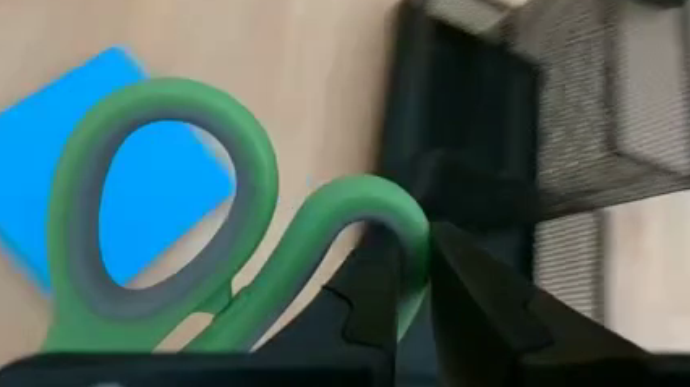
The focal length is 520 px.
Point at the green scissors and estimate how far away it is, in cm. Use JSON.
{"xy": [110, 318], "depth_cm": 9.5}
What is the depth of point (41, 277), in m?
0.18
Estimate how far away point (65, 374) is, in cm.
3.4
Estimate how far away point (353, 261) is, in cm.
8.5
